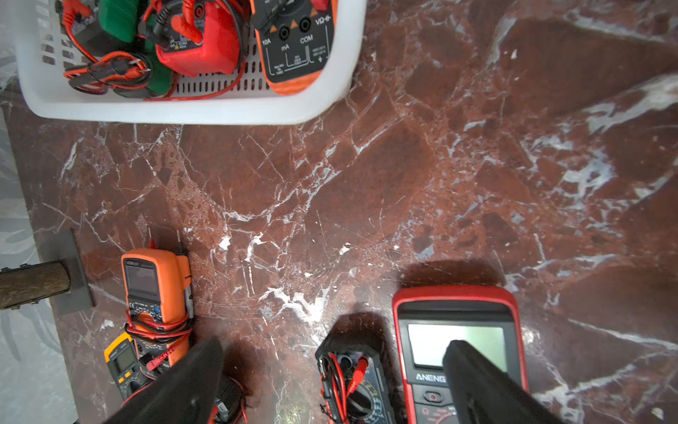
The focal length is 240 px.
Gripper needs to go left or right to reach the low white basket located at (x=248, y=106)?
left
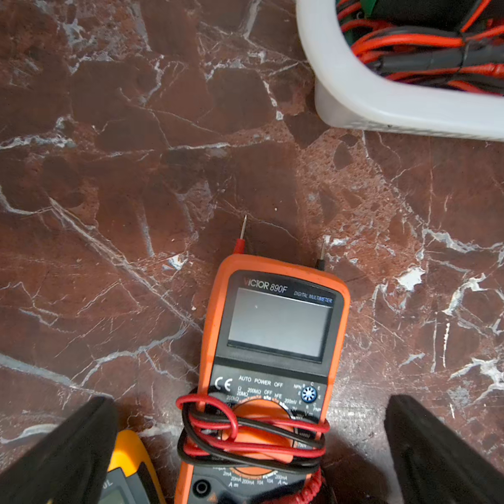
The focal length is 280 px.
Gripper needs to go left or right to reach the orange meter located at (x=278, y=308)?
right
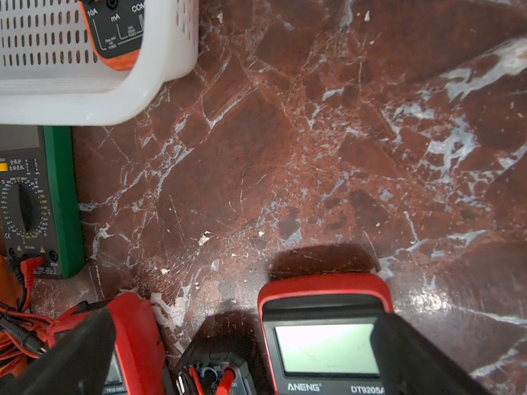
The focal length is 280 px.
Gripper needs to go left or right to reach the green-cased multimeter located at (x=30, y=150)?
left
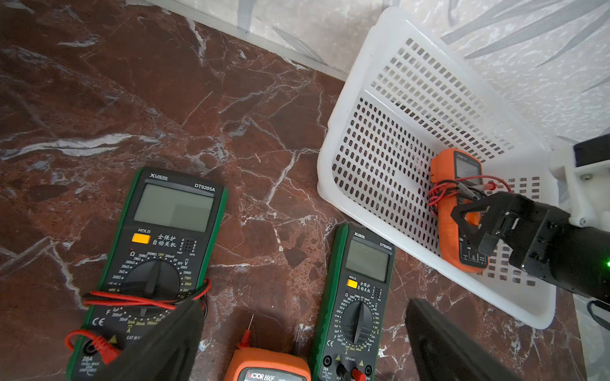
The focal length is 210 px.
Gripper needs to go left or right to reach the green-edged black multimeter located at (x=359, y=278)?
right
